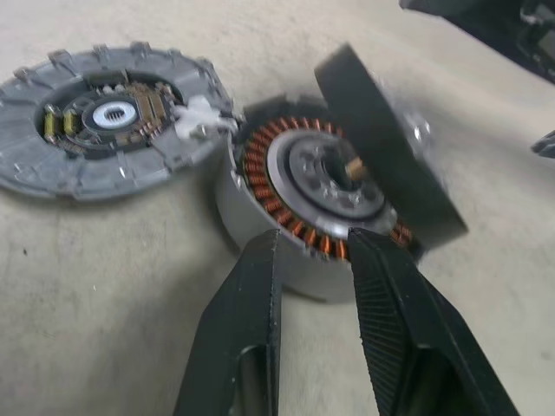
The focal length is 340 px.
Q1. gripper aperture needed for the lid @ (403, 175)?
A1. 0.6 in

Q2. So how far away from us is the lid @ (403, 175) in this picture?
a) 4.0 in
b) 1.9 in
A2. a

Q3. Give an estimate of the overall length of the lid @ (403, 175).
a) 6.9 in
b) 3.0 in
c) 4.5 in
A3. b

